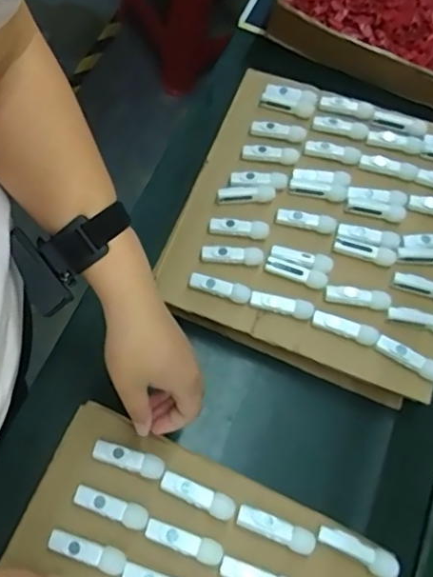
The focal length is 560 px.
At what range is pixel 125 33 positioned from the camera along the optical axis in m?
1.672

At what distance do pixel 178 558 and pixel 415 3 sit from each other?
771mm

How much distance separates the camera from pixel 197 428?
0.601 m

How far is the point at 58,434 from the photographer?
0.568 metres

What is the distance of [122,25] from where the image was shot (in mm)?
1699

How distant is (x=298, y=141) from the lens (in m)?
0.686

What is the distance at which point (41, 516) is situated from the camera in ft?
1.565

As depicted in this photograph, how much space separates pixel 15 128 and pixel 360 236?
1.316 ft

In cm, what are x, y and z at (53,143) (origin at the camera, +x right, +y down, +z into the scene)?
(-11.8, -10.4, 38.2)

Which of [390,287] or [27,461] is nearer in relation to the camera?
[27,461]

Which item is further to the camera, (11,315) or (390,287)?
(390,287)

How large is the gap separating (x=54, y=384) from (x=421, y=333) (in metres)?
0.379

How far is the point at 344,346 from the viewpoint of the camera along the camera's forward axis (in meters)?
0.598

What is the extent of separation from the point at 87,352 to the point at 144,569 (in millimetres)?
214

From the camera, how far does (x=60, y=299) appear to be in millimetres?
432

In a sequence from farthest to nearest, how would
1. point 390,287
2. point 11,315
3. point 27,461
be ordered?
point 390,287, point 27,461, point 11,315

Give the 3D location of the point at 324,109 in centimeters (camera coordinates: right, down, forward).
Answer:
(12.8, -22.5, 71.4)

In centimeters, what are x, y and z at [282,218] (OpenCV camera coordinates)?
(6.8, -8.0, 64.2)

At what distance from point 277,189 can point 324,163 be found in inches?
2.83

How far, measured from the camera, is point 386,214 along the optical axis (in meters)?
0.655

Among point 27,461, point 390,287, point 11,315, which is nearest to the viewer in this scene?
point 11,315

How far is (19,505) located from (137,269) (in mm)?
280
